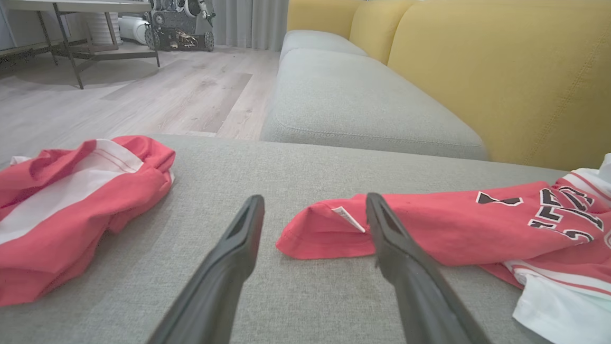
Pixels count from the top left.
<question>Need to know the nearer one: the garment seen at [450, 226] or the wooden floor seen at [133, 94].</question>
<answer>the garment</answer>
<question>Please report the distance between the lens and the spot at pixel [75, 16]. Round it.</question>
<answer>about 2.4 m</answer>
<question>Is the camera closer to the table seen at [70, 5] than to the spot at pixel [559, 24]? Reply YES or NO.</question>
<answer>NO</answer>
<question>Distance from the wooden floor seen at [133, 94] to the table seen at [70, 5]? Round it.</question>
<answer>about 0.5 m</answer>
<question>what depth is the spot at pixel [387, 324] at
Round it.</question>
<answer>about 0.2 m</answer>
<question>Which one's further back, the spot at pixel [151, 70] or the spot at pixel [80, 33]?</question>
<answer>the spot at pixel [80, 33]</answer>
